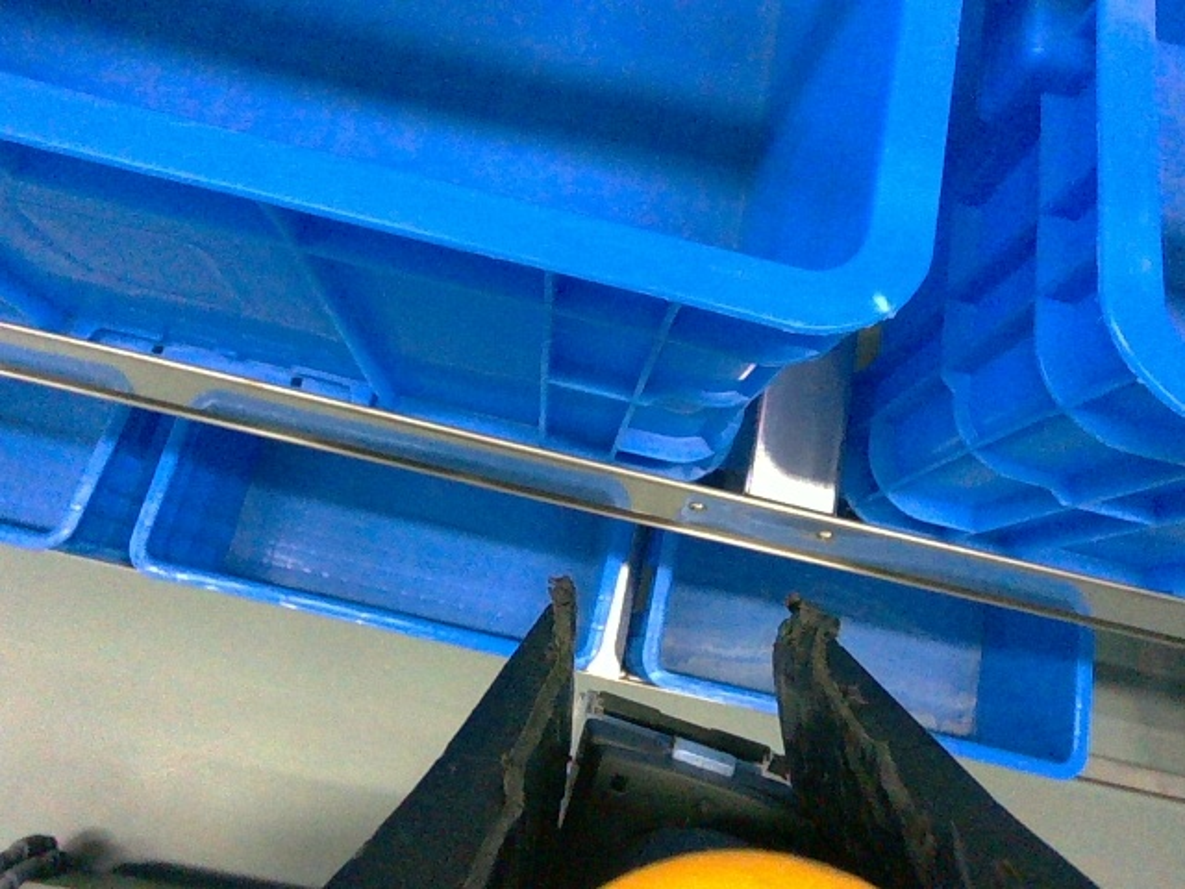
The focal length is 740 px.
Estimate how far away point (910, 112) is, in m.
0.175
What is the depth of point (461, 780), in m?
0.067
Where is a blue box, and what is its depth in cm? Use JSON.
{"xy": [993, 676], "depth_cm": 82.0}
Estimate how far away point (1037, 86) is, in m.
0.204
